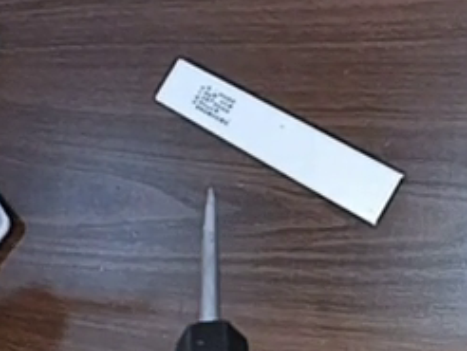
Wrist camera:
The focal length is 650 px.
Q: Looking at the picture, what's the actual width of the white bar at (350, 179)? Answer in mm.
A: 28 millimetres
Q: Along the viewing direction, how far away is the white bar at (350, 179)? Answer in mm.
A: 319 millimetres
